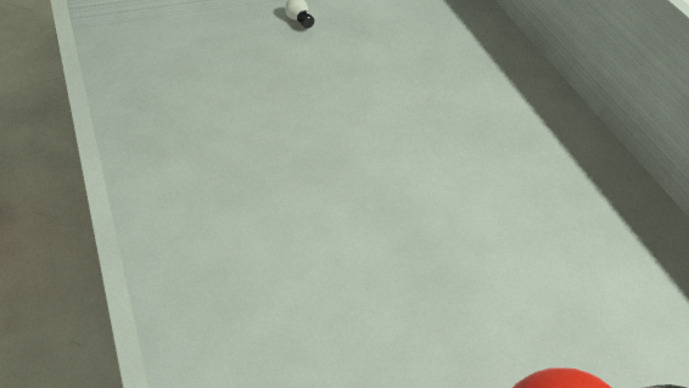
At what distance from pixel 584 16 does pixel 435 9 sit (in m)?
0.151

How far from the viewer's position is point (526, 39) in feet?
2.353

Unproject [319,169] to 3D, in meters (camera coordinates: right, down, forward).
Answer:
(-0.018, -0.017, 0.580)

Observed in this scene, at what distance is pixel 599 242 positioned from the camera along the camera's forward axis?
0.548m

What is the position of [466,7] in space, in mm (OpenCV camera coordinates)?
(112, -171, 748)

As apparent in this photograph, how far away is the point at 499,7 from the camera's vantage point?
0.752 metres

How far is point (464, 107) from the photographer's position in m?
0.642

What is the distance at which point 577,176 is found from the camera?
0.593 meters

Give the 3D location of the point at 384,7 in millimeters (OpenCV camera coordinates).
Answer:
(36, -170, 740)

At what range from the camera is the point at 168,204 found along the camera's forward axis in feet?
1.786

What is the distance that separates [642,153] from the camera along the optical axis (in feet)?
1.984

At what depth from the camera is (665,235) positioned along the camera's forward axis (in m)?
0.557

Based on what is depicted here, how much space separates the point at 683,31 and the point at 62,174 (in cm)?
43.2

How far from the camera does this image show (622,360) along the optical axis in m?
0.481
